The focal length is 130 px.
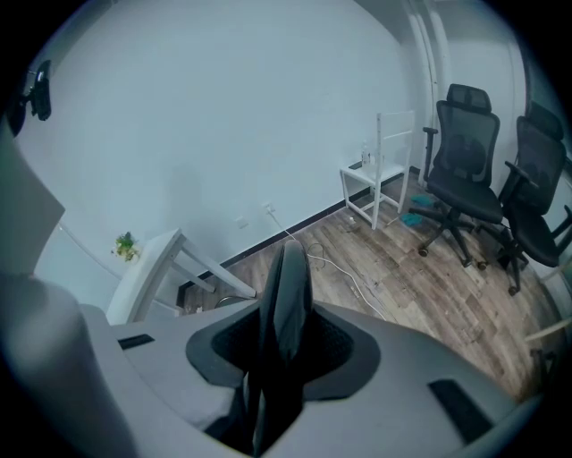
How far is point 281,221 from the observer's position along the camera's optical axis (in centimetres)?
123.8

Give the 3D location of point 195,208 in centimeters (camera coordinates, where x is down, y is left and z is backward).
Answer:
(-18.9, 71.0, -91.0)

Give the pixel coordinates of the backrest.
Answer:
(467,140)

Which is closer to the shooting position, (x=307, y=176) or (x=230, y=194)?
(x=230, y=194)

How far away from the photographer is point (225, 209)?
1001mm

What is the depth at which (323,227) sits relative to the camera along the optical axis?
4.179ft

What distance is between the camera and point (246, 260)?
132.2cm

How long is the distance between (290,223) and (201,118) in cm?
107.1

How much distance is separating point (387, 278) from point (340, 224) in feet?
2.04

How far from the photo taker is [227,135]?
69.9 centimetres

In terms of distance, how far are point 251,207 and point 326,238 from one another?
0.70 metres

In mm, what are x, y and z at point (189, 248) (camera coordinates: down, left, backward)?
(74, 490, -588)

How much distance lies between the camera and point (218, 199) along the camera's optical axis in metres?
0.93

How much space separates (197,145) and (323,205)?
1.14 metres

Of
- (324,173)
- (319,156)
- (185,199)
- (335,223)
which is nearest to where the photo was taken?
(185,199)

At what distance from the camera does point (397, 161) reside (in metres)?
0.93

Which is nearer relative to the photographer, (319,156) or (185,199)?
(185,199)

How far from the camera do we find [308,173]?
3.374 ft
